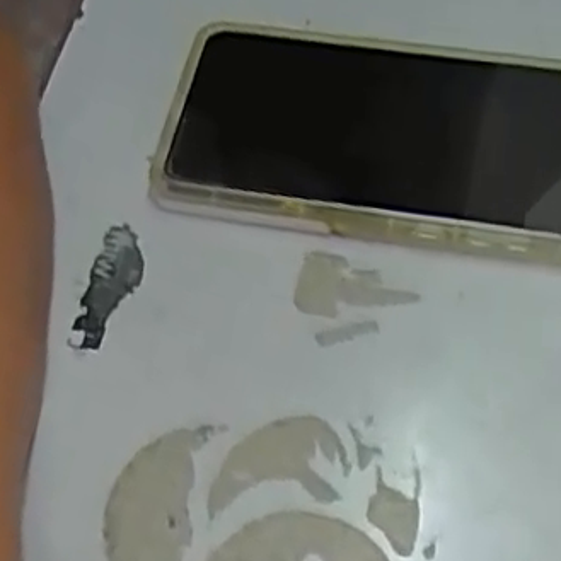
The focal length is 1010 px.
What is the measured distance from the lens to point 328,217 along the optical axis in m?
0.33

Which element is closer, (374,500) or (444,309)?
(374,500)

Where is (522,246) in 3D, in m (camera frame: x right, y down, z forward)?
(0.077, -0.011, 0.321)

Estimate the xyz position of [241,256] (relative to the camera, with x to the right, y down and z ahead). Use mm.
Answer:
(-13, -8, 332)

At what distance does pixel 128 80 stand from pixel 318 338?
228 mm

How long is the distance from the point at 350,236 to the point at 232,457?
8.3 centimetres

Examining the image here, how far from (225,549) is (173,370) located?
2.26 inches

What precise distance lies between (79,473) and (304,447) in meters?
0.06

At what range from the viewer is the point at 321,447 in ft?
0.97

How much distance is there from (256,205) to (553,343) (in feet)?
0.34

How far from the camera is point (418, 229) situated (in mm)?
324

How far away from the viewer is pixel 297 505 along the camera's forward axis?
0.29 m

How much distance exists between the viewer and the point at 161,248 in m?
0.33

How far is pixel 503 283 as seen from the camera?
0.32 metres

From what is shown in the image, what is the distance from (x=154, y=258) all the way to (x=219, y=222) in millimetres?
25

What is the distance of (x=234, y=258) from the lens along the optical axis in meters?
0.33

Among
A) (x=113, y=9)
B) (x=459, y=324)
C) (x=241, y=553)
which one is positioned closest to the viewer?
(x=241, y=553)

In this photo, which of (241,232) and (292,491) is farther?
(241,232)

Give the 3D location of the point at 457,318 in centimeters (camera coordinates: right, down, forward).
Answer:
(5.5, 1.1, 31.5)

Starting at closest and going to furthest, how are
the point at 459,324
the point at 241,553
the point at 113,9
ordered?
the point at 241,553 < the point at 459,324 < the point at 113,9

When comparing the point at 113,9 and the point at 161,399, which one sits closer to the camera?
the point at 161,399

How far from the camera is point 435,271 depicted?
1.063 ft

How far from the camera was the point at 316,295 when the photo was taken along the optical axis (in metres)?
0.32
